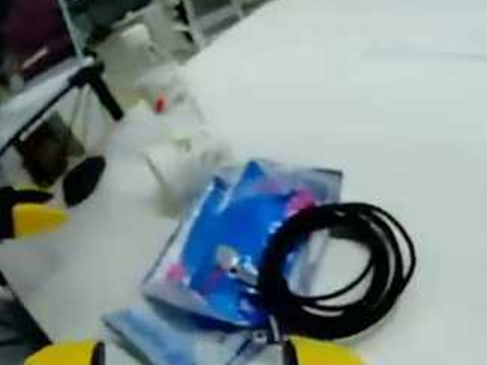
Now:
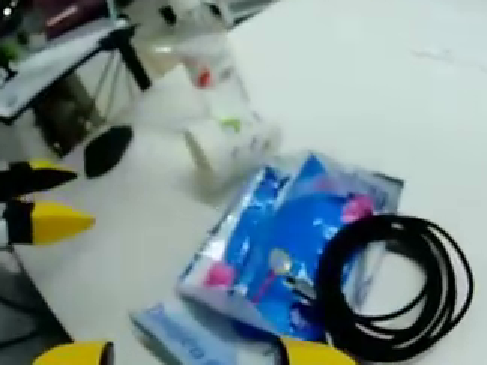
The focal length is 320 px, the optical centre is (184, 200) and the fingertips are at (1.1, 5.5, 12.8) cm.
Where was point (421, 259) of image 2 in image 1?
[365, 240]
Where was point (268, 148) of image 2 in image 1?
[219, 160]
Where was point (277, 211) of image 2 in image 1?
[222, 213]
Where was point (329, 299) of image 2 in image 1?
[274, 285]
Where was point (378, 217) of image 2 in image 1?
[320, 207]
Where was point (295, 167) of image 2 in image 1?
[238, 173]
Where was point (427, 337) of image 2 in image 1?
[372, 309]
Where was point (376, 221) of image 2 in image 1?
[319, 212]
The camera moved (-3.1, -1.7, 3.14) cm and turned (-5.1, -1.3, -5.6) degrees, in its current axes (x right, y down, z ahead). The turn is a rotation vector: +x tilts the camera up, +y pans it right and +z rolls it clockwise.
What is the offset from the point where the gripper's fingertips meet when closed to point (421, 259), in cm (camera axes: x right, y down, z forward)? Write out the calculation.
Match in image 1: (365, 240)
Lens distortion: too large to triangulate
Depth ≈ 17.7 cm
Right of the camera ≈ 16.8 cm
Down from the camera ≈ 4.2 cm
From the fingertips = (right, down, depth) - fingertips = (16.8, 4.2, 17.7) - (1.1, 5.5, 12.8) = (15.7, -1.3, 4.9) cm
Between the fingers? no
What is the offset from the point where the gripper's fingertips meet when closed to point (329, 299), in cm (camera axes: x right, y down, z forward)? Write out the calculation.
Match in image 1: (274, 285)
Lens distortion: too large to triangulate
Depth ≈ 17.2 cm
Right of the camera ≈ 8.8 cm
Down from the camera ≈ 6.0 cm
From the fingertips = (right, down, depth) - fingertips = (8.8, 6.0, 17.2) - (1.1, 5.5, 12.8) = (7.7, 0.5, 4.4) cm
Between the fingers? no
